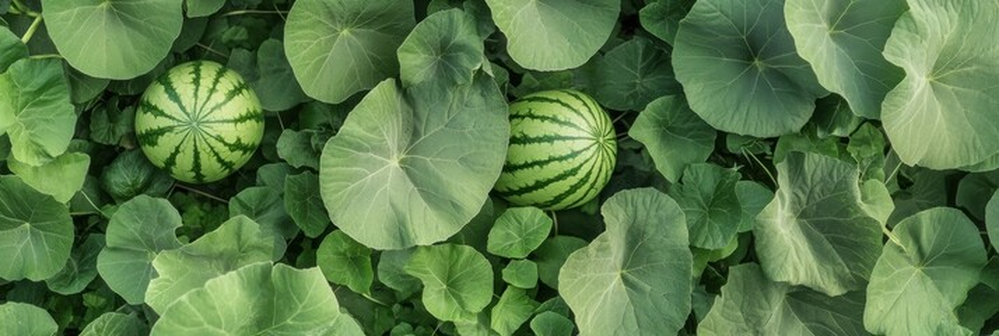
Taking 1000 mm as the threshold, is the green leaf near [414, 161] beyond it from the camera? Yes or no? yes
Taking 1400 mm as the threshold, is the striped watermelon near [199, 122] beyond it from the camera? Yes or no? yes
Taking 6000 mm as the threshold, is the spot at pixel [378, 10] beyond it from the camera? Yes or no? no
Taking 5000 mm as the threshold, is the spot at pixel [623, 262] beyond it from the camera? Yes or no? no
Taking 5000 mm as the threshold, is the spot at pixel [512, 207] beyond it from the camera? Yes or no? no
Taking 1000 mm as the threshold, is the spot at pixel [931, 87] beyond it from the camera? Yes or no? yes
